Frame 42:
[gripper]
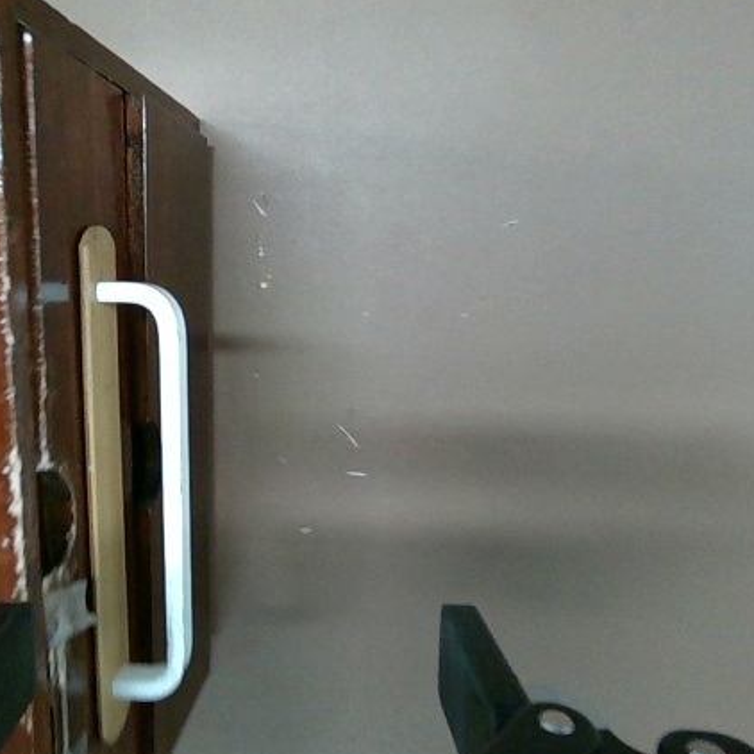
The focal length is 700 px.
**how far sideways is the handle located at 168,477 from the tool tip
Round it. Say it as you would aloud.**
Left by three centimetres.

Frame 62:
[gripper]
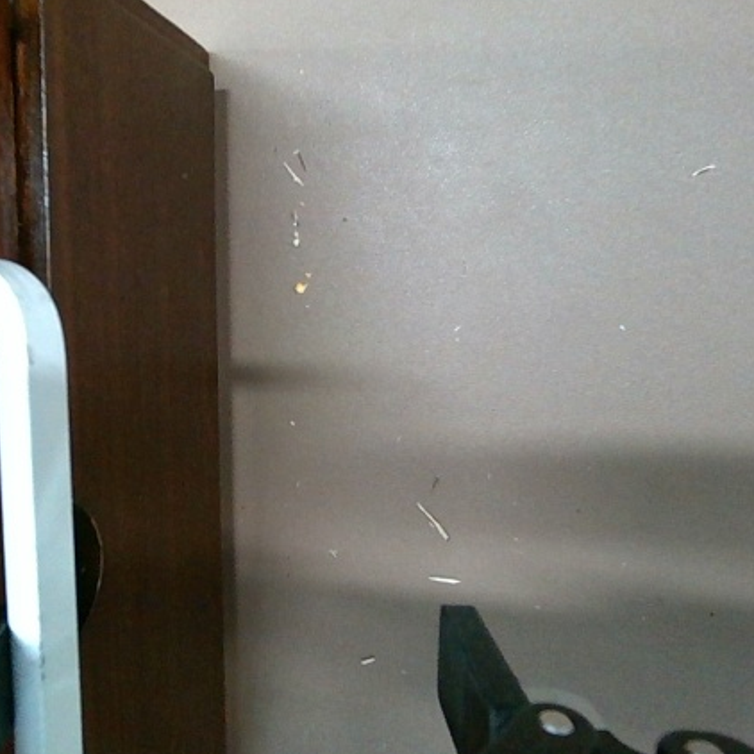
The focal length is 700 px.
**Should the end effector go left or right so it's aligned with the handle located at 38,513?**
Left.

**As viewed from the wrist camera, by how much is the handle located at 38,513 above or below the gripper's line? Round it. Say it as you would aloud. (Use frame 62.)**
Up by four centimetres.

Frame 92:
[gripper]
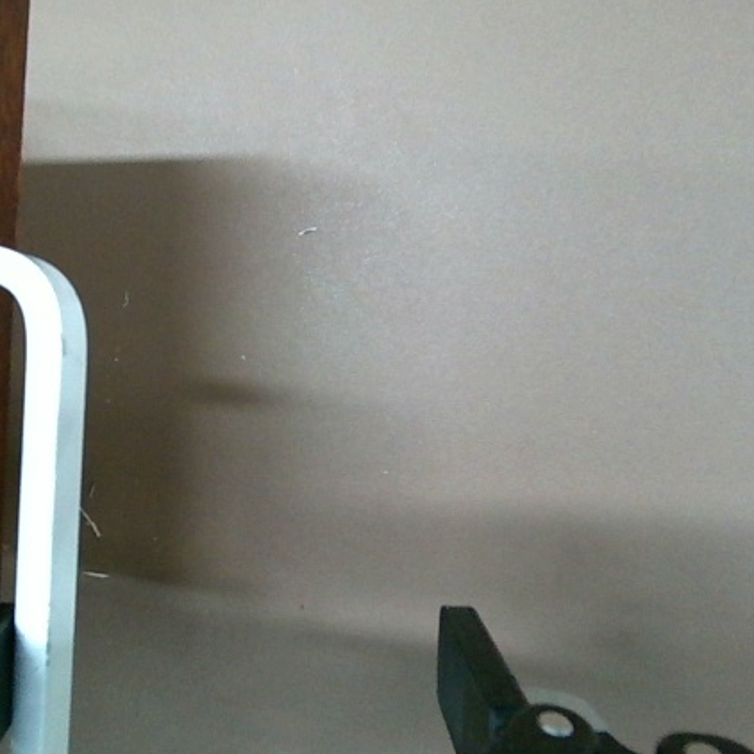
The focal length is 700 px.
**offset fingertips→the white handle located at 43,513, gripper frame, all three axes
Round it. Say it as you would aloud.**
Left by four centimetres; up by three centimetres; back by two centimetres.

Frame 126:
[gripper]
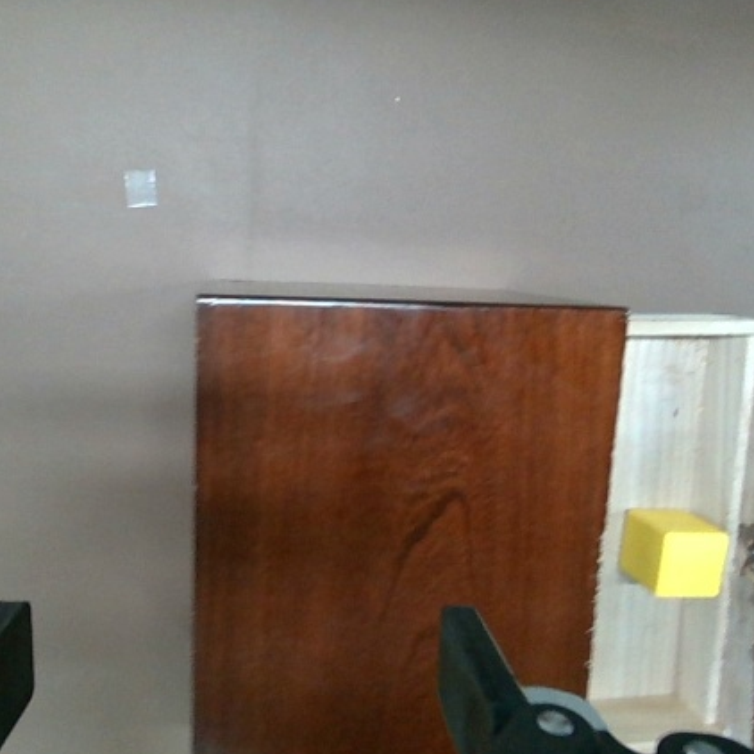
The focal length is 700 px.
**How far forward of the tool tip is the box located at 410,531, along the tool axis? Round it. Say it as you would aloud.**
Twenty-five centimetres.

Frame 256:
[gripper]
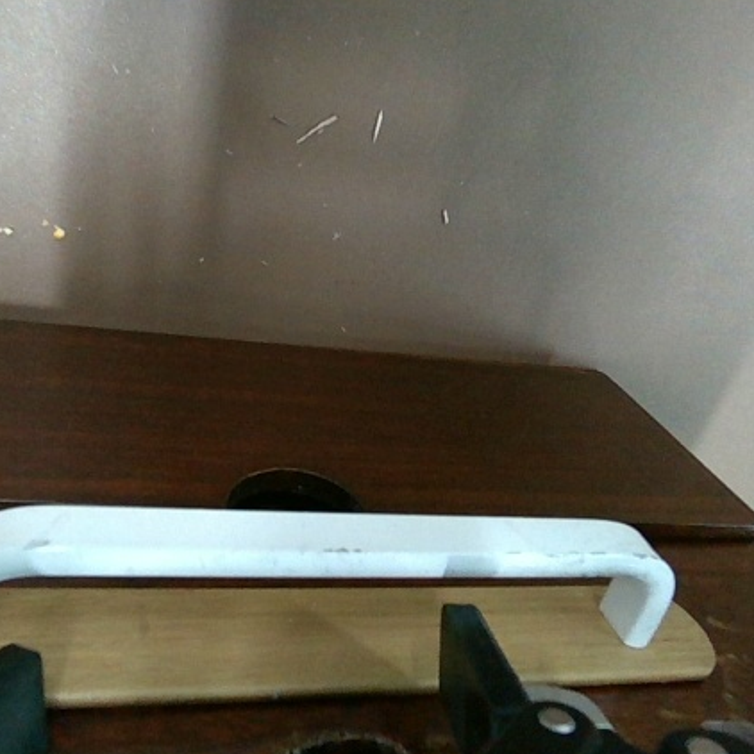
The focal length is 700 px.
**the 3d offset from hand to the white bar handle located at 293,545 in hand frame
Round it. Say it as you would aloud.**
Right by one centimetre; up by three centimetres; back by two centimetres.

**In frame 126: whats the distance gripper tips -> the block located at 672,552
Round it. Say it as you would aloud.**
Forty-four centimetres.

